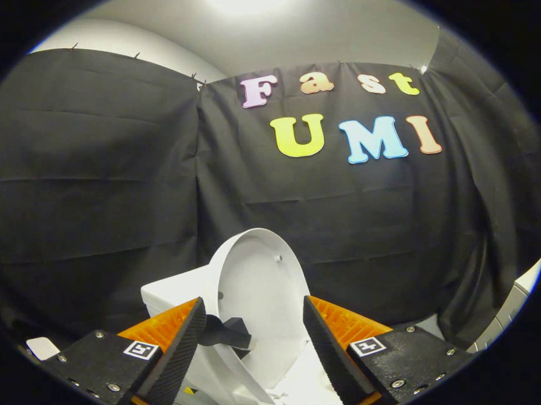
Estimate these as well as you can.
<question>From the camera's point of view, is the booth wall at (x=101, y=200) more than 100 centimetres away? Yes or no?</question>
<answer>No.</answer>
<question>From the camera's point of view, is the toilet lid at (x=260, y=281) more than 70 centimetres away? Yes or no?</question>
<answer>No.</answer>
<question>From the camera's point of view, is the spot at (x=173, y=76) more than 40 centimetres away? Yes or no?</question>
<answer>Yes.</answer>
<question>From the camera's point of view, is the spot at (x=329, y=97) more than 200 centimetres away? Yes or no?</question>
<answer>No.</answer>
<question>From the camera's point of view, is the spot at (x=397, y=146) more than 60 centimetres away? Yes or no?</question>
<answer>Yes.</answer>
<question>From the camera's point of view, is the spot at (x=186, y=268) more than 50 centimetres away? Yes or no?</question>
<answer>Yes.</answer>
<question>Depth reading at the spot at (x=117, y=159)? Roughly is fine.</question>
<answer>The photo places the spot at (x=117, y=159) at a depth of 75 centimetres.</answer>
<question>Find the real distance, not the image one, between the booth wall at (x=101, y=200) and the toilet lid at (x=260, y=281). Roughly is fine.</question>
<answer>In the real scene, the booth wall at (x=101, y=200) and the toilet lid at (x=260, y=281) are separated by 79 centimetres, point to point.</answer>
